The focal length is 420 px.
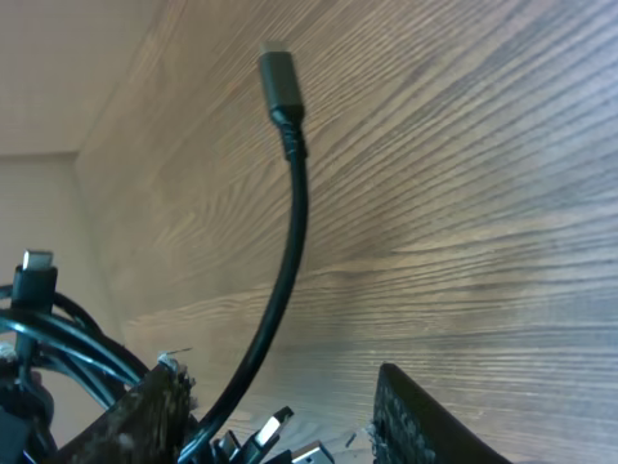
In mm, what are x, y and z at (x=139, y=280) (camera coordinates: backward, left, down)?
(-752, 312, 89)

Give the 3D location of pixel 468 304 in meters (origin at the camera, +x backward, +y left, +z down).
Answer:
(-0.306, -0.114, 0.052)

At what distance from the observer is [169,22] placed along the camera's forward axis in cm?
51.6

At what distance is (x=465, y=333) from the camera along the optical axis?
312 mm

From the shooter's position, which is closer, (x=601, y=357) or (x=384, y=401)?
(x=384, y=401)

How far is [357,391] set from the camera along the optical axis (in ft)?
1.328

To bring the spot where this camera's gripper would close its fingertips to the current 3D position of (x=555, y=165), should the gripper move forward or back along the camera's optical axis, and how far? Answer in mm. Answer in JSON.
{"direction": "forward", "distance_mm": 155}

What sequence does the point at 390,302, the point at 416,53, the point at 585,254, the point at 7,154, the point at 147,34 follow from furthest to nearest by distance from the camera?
the point at 7,154 > the point at 147,34 > the point at 390,302 > the point at 416,53 > the point at 585,254

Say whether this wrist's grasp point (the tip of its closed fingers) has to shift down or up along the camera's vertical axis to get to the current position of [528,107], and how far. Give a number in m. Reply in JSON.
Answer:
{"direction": "up", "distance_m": 0.108}

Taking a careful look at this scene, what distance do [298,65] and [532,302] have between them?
0.267m

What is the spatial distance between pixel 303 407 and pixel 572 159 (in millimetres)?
366

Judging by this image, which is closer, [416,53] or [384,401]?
[384,401]

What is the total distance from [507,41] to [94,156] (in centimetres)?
77.4

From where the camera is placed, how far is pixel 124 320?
86.4 cm

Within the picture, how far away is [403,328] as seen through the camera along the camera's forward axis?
0.351 m

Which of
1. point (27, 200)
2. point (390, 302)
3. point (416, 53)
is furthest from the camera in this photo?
point (27, 200)

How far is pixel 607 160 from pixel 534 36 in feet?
0.264

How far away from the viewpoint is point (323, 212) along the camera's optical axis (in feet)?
1.274

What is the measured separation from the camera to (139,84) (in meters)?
0.607

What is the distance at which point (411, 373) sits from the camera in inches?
13.92

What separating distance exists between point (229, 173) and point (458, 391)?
0.323 m

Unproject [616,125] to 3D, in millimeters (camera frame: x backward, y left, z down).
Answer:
(-226, -161, -56)

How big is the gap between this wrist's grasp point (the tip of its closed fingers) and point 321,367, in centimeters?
35.7

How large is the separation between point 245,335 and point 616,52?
0.451 m

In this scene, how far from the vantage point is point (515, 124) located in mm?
260

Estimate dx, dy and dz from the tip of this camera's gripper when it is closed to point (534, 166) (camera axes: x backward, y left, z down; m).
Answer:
(-0.163, -0.141, -0.074)

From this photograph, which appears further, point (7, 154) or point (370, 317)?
point (7, 154)
